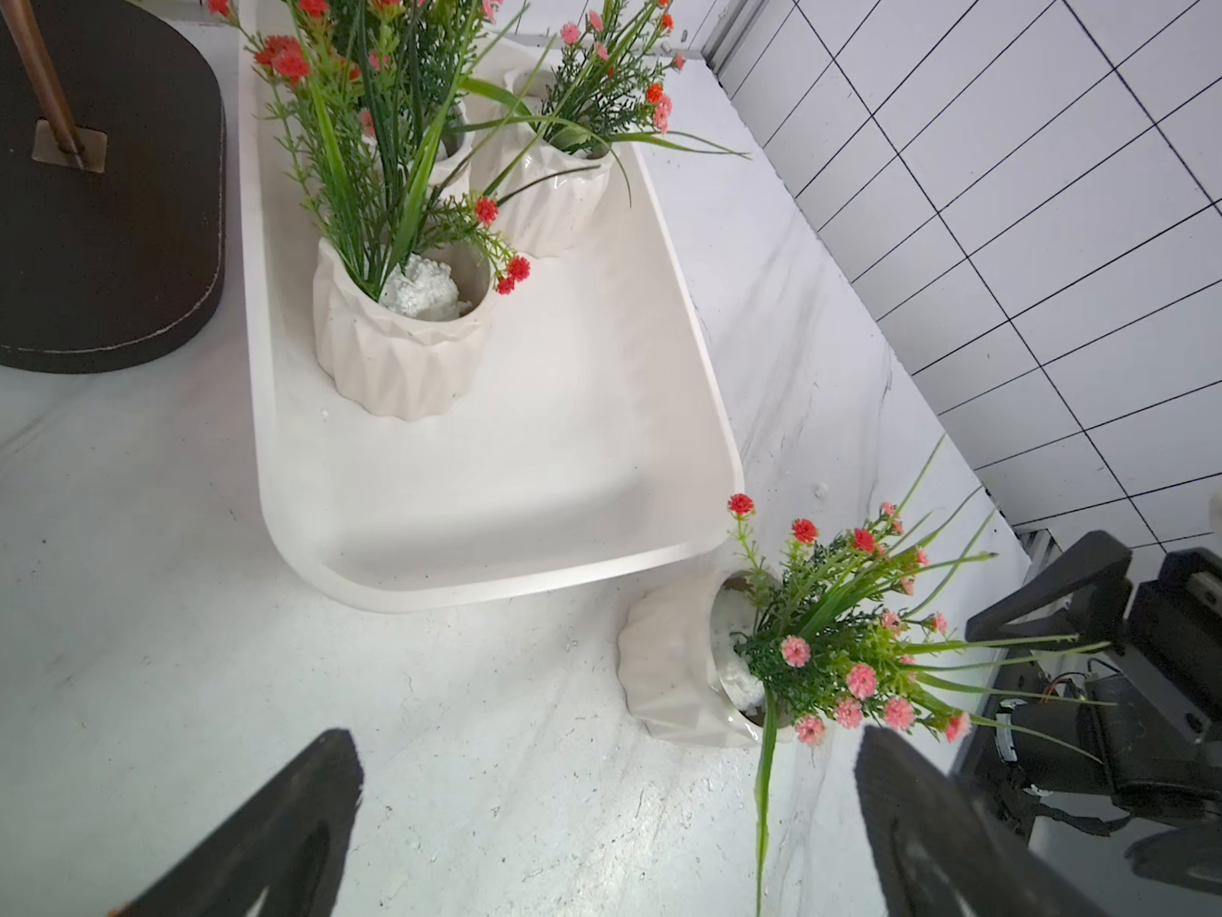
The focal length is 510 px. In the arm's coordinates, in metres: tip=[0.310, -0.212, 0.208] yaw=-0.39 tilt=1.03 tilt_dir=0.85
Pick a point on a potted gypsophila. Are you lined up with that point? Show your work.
Potted gypsophila: at (366, 74)
Where the gripper would land if lowered straight down: (406, 747)
Error right in the picture ≈ -0.075 m
Error up in the picture ≈ 0.222 m
Picture right, in the arm's axes = (cos(yaw), sin(yaw)) = (cos(-0.39), sin(-0.39)) = (0.925, -0.380)
Picture up, in the arm's axes = (-sin(yaw), cos(yaw)) = (0.380, 0.925)
Move = error right * picture right + error up * picture up = -0.075 * (0.925, -0.380) + 0.222 * (0.380, 0.925) = (0.015, 0.234) m
New position = tip + move = (0.310, -0.212) + (0.015, 0.234) = (0.325, 0.022) m
Length of the move = sqrt(0.015^2 + 0.234^2) = 0.234 m
Lined up (within 0.02 m)? 0.234 >= 0.02, so no
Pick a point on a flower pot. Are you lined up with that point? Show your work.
Flower pot: at (401, 364)
Where the gripper would land if lowered straight down: (406, 747)
Error right in the picture ≈ -0.037 m
Error up in the picture ≈ 0.157 m
Picture right, in the arm's axes = (cos(yaw), sin(yaw)) = (cos(-0.39), sin(-0.39)) = (0.925, -0.380)
Picture up, in the arm's axes = (-sin(yaw), cos(yaw)) = (0.380, 0.925)
Move = error right * picture right + error up * picture up = -0.037 * (0.925, -0.380) + 0.157 * (0.380, 0.925) = (0.025, 0.159) m
New position = tip + move = (0.310, -0.212) + (0.025, 0.159) = (0.335, -0.053) m
Length of the move = sqrt(0.025^2 + 0.159^2) = 0.161 m
Lined up (within 0.02 m)? 0.161 >= 0.02, so no
